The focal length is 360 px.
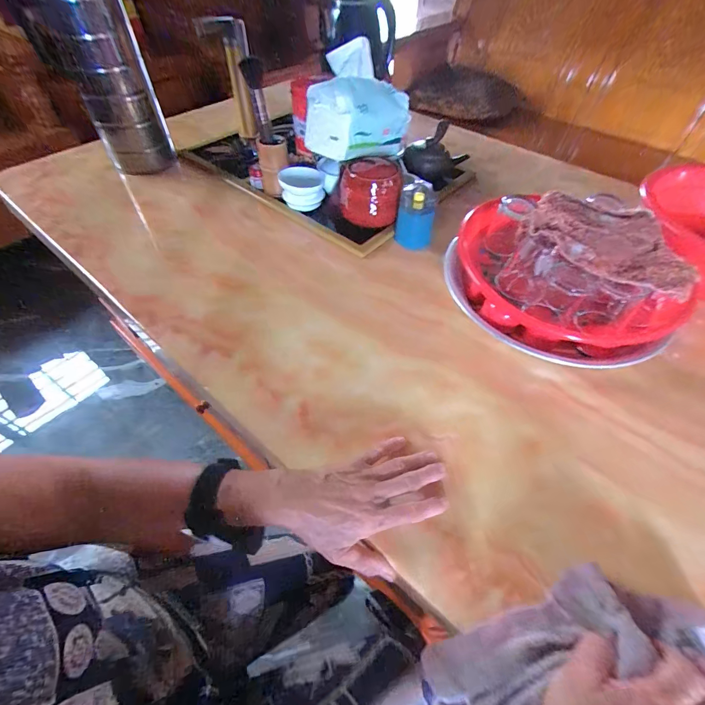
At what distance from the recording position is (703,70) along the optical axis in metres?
1.343

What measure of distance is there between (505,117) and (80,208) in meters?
1.713

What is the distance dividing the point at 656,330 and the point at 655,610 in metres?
0.282

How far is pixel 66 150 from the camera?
0.801 metres

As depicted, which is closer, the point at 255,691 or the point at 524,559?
the point at 524,559

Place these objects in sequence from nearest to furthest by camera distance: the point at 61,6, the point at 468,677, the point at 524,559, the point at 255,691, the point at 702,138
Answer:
the point at 468,677 < the point at 524,559 < the point at 255,691 < the point at 61,6 < the point at 702,138

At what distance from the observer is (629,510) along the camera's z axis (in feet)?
1.169

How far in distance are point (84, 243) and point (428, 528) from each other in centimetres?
72.0

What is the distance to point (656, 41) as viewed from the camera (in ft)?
4.623

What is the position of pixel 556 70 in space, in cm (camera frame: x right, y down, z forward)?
(91.0, -125.7, 158.9)

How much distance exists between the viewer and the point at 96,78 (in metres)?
0.653

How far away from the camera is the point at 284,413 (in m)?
0.409

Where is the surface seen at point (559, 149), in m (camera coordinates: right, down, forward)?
(0.918, -0.903, 1.585)

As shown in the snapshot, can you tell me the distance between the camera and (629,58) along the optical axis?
4.736 ft

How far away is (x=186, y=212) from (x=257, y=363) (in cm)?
41.9

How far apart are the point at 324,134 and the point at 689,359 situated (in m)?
0.606

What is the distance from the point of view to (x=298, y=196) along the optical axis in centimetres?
63.9

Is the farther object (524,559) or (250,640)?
(250,640)

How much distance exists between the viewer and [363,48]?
0.588m

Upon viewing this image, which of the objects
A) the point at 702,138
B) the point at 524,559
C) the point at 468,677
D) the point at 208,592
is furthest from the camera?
the point at 702,138

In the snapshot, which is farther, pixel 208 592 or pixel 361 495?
pixel 208 592

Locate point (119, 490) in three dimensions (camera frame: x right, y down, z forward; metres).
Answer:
(-0.202, 0.120, 0.309)

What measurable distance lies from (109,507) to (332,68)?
26.81 inches
